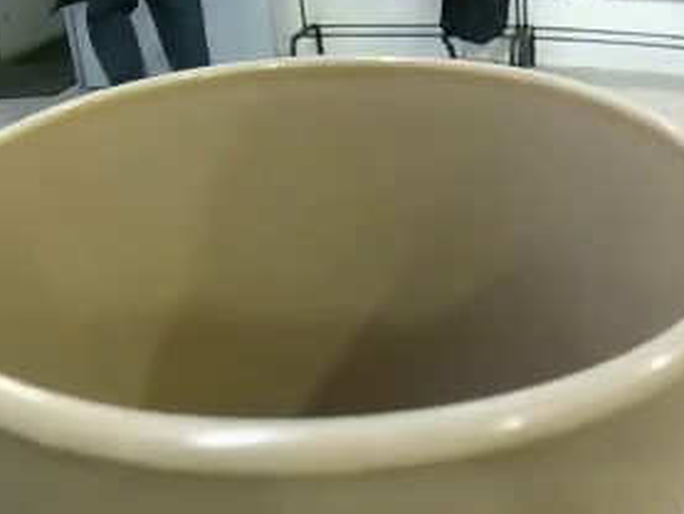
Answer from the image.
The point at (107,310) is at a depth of 0.112 m.
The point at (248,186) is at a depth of 0.118 m.
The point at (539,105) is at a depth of 0.105 m.
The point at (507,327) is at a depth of 0.116 m.
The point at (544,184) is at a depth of 0.107 m.
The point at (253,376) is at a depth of 0.127 m.
